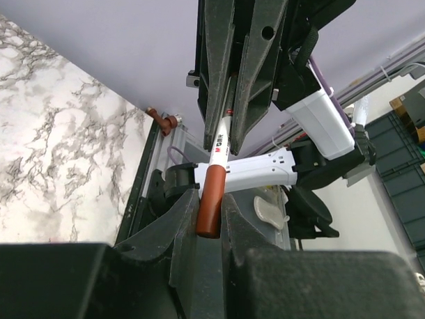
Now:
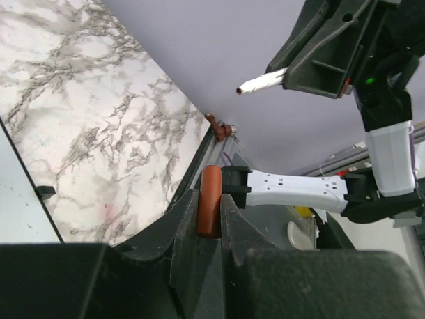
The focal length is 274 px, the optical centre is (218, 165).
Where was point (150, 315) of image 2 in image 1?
on the gripper
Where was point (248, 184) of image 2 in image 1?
[196, 181]
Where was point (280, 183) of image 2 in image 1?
[227, 171]
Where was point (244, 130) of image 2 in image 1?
[190, 117]
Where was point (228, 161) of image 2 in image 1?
[179, 155]
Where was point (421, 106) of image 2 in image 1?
[354, 64]
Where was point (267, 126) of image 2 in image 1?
hidden
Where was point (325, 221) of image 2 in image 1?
[289, 188]
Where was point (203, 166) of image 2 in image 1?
[153, 166]
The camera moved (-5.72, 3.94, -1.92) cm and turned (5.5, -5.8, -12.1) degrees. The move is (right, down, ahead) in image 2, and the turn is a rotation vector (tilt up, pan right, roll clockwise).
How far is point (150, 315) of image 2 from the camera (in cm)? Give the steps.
Same point in image 1: it moves with the camera, so can't triangulate
Depth ≈ 6.0 cm
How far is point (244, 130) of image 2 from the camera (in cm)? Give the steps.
Same point in image 1: (190, 117)
Lens distortion: small
Without the rotation = (190, 117) rotated by (-5.5, 5.8, 12.1) degrees = (226, 142)
Parallax in x = 226 - 244 = -18 px
Pixels from centre = 226 - 218 = 8 px
Depth = (focal length × move right - pixels from centre × move ahead) / parallax = (274 × (-5.72) - 8 × (-1.92)) / (-18) = (-1567.28 - (-15.36)) / (-18) = -1551.92 / (-18) = 86.2 cm
